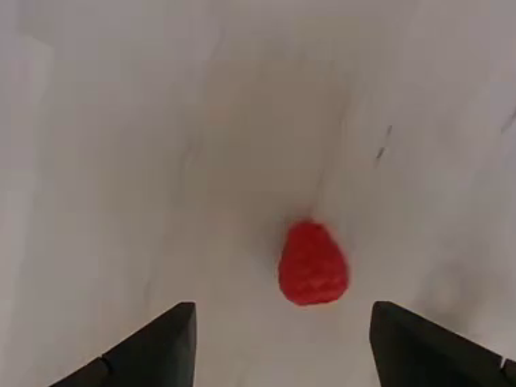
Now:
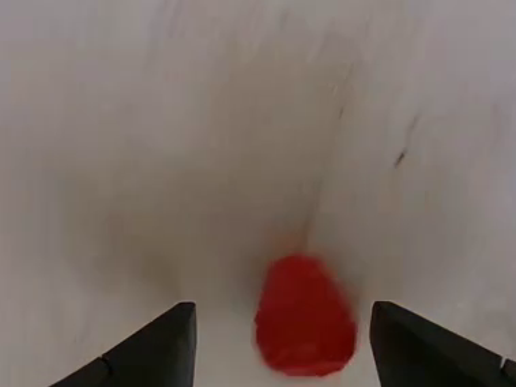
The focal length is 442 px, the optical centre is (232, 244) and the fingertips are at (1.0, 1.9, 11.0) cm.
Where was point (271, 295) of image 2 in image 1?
[288, 251]
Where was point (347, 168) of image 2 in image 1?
[343, 160]
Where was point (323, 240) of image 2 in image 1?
[325, 209]
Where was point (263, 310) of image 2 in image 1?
[283, 260]
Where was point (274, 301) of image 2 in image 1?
[290, 255]
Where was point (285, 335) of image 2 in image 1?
[299, 277]
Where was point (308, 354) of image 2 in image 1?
[315, 287]
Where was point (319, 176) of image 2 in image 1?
[323, 165]
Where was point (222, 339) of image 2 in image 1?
[252, 282]
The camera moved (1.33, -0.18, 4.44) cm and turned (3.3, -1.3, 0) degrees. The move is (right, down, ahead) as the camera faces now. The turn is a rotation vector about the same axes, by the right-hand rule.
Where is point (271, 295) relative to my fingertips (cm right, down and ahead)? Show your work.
Same point in image 1: (288, 251)
Lens distortion: small
Corrected for the turn = (288, 251) rotated by (-3.3, 1.3, 0) degrees = (298, 277)
Disparity in x = 298 - 271 = 27 px
Pixels from centre = 298 - 232 = 66 px
Depth = (focal length · move right - pixels from centre · move ahead) / disparity = (442 · 1.33 - 66 · 4.44) / 27 = (587.86 - 293.04) / 27 = 294.82 / 27 = 10.9 cm
Right of the camera = (x - centre x) · depth / focal length = (271 - 232) · 10.9 / 442 = 1.0 cm
Down from the camera = (y - centre y) · depth / focal length = (295 - 244) · 10.9 / 442 = 1.3 cm
Offset = (right, down, depth) - fingertips = (1.0, 1.3, 10.9) - (1.0, 1.9, 11.0) = (0.0, -0.6, -0.1) cm
Is that point where the fingertips would close? yes
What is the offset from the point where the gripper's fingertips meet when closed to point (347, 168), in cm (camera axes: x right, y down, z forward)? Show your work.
Same point in image 1: (343, 160)
Lens distortion: small
Corrected for the turn = (343, 160) rotated by (-3.3, 1.3, 0) degrees = (353, 186)
Disparity in y = 186 - 168 = 18 px
Pixels from centre = 186 - 244 = -58 px
Depth = (focal length · move down - pixels from centre · move ahead) / disparity = (442 · (-0.18) - (-58) · 4.44) / 18 = (-79.56 - (-257.52)) / 18 = 177.96 / 18 = 9.9 cm
Right of the camera = (x - centre x) · depth / focal length = (347 - 232) · 9.9 / 442 = 2.6 cm
Down from the camera = (y - centre y) · depth / focal length = (168 - 244) · 9.9 / 442 = -1.7 cm
Offset = (right, down, depth) - fingertips = (2.6, -1.7, 9.9) - (1.0, 1.9, 11.0) = (1.6, -3.6, -1.1) cm
Is that point where the fingertips would close? no
